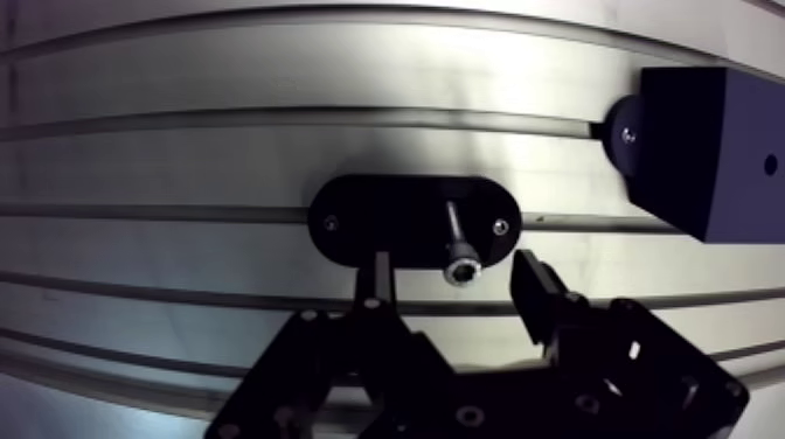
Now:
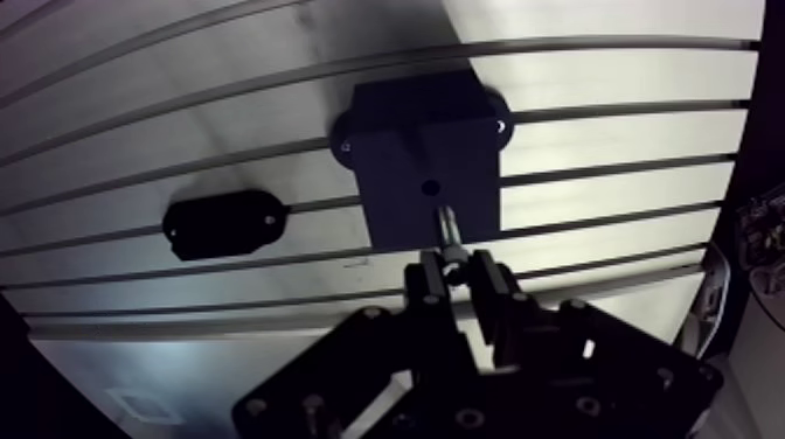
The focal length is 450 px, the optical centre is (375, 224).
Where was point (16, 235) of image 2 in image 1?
[16, 179]
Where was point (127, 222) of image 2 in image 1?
[233, 192]
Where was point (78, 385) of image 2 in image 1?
out of view
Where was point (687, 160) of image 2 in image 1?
out of view
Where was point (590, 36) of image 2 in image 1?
out of view
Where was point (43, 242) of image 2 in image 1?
[56, 200]
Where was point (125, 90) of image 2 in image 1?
out of view
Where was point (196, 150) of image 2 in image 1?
[423, 90]
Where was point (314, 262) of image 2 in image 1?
[513, 316]
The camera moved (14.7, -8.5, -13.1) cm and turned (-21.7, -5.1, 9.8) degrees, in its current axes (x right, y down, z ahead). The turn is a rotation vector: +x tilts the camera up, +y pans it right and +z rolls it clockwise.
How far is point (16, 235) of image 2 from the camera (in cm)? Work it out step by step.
In image 1: (16, 179)
Lens distortion: too large to triangulate
Estimated depth ≈ 35.0 cm
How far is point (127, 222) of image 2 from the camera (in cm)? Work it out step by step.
In image 1: (233, 192)
Lens distortion: too large to triangulate
Estimated depth ≈ 33.8 cm
